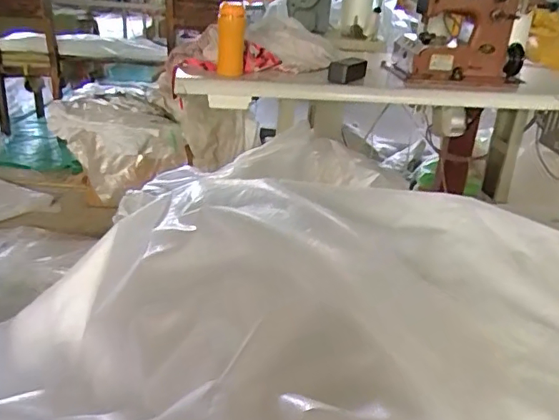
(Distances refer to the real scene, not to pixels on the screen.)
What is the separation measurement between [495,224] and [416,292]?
0.180m

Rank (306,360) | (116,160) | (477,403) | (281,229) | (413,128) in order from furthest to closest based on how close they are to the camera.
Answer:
(413,128) → (116,160) → (281,229) → (306,360) → (477,403)

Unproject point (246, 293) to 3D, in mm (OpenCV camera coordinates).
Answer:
(-30, 76, 492)

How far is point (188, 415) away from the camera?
0.420m

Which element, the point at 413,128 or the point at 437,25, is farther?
the point at 413,128

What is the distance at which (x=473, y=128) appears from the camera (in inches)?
67.60

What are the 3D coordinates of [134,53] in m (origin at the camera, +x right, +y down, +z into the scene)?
(-0.640, -0.692, 2.311)

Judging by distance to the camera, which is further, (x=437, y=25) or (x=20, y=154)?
(x=20, y=154)

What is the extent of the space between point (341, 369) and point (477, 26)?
1.174 m

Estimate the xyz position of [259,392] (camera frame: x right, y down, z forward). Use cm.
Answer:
(-1.6, 14.0, 42.2)

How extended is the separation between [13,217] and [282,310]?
180.6cm

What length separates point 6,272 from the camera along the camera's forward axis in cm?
156.9

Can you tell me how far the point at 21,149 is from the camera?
8.510 feet

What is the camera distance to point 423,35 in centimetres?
137.2

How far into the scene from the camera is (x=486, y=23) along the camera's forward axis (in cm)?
133.0

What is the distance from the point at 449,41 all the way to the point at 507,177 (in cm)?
47.1

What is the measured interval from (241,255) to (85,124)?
153.9 centimetres

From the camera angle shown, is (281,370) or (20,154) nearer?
(281,370)

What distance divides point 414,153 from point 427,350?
2.104 metres

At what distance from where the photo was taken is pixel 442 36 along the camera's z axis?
1418 mm

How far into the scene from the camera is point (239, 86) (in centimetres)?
127.2

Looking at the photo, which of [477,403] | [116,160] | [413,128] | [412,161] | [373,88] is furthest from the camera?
[413,128]

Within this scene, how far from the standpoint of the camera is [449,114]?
61.85 inches
